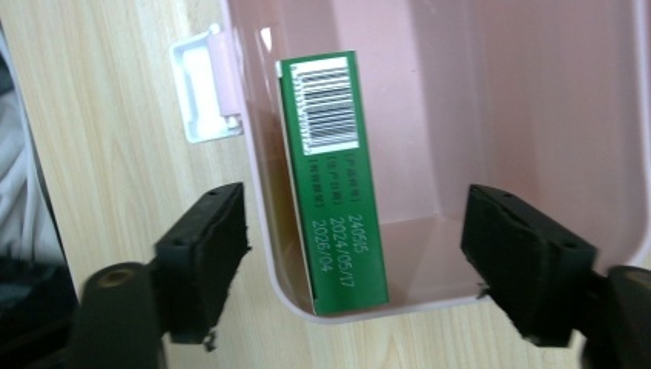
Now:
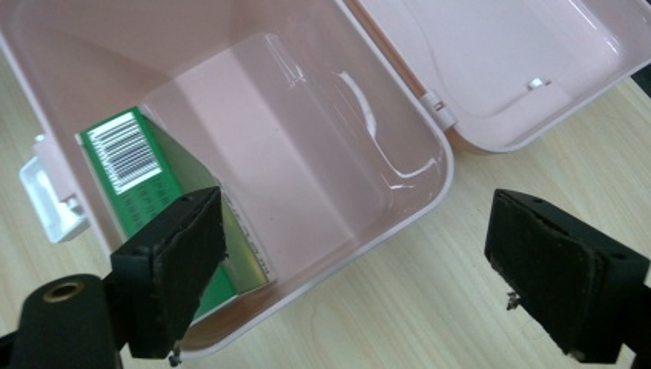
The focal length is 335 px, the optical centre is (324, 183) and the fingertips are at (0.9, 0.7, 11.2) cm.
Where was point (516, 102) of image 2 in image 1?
out of view
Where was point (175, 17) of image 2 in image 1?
out of view
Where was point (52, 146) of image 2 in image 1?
[228, 48]
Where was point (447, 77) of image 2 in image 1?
out of view
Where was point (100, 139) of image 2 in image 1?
[303, 79]
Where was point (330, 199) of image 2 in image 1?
[434, 168]
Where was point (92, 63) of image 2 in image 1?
out of view
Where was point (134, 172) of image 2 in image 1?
[329, 137]
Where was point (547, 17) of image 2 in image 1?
out of view
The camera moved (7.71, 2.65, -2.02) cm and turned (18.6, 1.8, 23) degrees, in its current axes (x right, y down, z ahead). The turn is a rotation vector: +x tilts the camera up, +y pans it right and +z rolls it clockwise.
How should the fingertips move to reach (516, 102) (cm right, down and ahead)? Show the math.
Match in image 1: out of view, so can't triangulate
Depth: about 19.0 cm
Right of the camera: about 11.0 cm
Down from the camera: about -4.7 cm
From the fingertips = (right, down, depth) - fingertips = (11.0, -4.7, 19.0) - (0.9, 0.7, 11.2) = (10.1, -5.4, 7.8) cm
If I closed now, would that point be between the fingertips? no
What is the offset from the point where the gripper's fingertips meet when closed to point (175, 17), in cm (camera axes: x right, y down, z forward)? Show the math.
Match in image 1: out of view, so can't triangulate
Depth: about 24.4 cm
Right of the camera: about -11.0 cm
Down from the camera: about -12.2 cm
From the fingertips = (right, down, depth) - fingertips = (-11.0, -12.2, 24.4) - (0.9, 0.7, 11.2) = (-11.9, -12.9, 13.2) cm
If I closed now, would that point be between the fingertips? no
